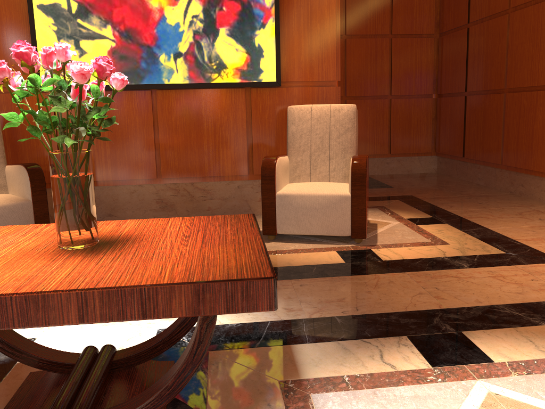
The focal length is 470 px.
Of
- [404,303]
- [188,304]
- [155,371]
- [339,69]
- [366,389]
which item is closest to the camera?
[188,304]

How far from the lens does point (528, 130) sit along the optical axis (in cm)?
459

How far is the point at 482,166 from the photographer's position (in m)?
5.52

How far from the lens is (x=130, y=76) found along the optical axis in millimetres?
3877

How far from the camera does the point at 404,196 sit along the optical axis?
196 inches

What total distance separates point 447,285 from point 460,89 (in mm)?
4058

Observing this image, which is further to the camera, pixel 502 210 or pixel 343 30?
pixel 343 30

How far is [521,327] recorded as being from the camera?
77.8 inches

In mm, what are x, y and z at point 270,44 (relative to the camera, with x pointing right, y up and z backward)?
(-16, 1184, -3960)

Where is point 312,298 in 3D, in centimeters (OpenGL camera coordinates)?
(20, -56, -234)

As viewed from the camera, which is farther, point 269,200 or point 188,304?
point 269,200

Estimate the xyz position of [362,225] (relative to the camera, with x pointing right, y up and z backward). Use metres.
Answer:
(0.62, -0.27, -3.23)

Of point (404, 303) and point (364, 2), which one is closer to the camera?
point (404, 303)

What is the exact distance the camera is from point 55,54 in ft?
4.20

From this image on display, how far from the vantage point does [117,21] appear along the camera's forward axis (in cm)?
380

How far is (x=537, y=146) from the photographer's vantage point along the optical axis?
4.47 meters

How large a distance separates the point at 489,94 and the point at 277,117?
2642 millimetres

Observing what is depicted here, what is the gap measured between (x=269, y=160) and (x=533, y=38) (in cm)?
298

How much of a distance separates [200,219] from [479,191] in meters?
4.19

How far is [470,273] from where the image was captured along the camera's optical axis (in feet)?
8.61

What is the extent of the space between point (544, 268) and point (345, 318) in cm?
136

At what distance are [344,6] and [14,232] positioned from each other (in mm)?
5541

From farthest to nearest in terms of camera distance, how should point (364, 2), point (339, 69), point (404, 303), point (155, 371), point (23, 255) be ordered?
1. point (364, 2)
2. point (339, 69)
3. point (404, 303)
4. point (155, 371)
5. point (23, 255)
